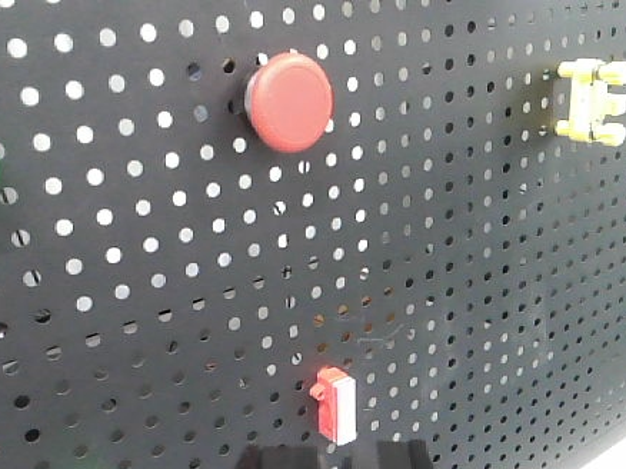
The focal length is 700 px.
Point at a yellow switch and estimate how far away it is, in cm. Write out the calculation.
Location: (592, 77)
Edge pixels: (589, 142), (595, 59)
Apparent span = √((595 - 589)² + (142 - 59)²) = 83 px
Real span ≈ 4.3 cm
Depth = focal length · real span / apparent span = 700 · 4.3 / 83 = 36.3 cm
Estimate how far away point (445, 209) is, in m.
0.380
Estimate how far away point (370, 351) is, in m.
0.381
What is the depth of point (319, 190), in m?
0.327
